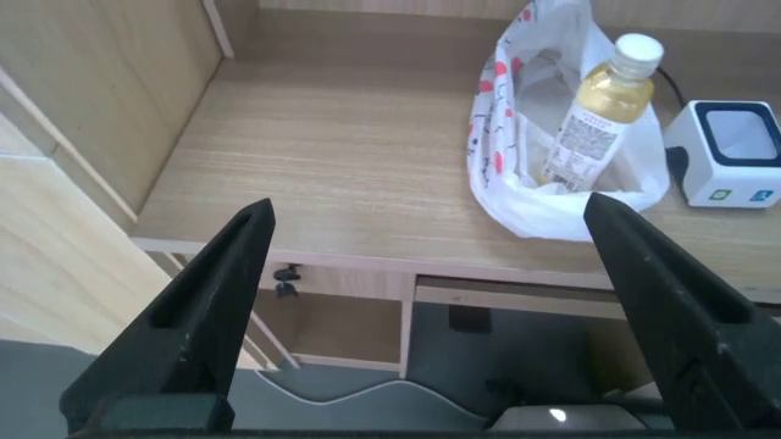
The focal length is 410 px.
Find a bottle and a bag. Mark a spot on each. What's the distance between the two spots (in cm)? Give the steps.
Bottle: pixel (614, 95), depth ≈ 34.6 cm
Bag: pixel (554, 44), depth ≈ 54.7 cm
Gap across the image ≈ 13.9 cm
Depth gap = 54.7 - 34.6 = 20.1 cm
Distance = √(gap across the image² + depth gap²) = √(13.9² + 20.1²) = 24.4 cm
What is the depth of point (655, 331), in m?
0.095
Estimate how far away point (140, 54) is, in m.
0.429
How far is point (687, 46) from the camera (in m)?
0.619
